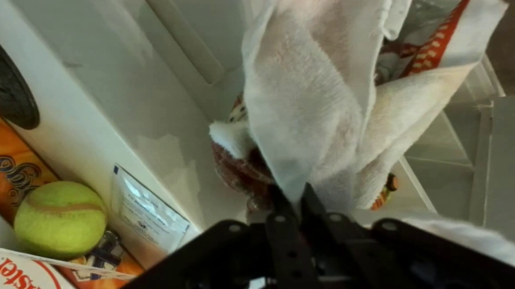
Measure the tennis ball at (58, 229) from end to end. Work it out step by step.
Actual size ≈ 5.6 cm
Endpoints: (52, 257), (69, 181)
Size in the image = √((69 − 52)² + (257 − 181)²) = 78 px
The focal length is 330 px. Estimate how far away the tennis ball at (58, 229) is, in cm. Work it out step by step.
Depth = focal length × actual size / size in the image = 330 × 5.6 / 78 = 23.7 cm
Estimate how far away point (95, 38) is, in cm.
19.4
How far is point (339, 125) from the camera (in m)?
0.139
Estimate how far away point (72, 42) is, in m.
0.186
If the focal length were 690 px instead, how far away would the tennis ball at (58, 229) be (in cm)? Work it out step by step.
Depth = focal length × actual size / size in the image = 690 × 5.6 / 78 = 49.5 cm
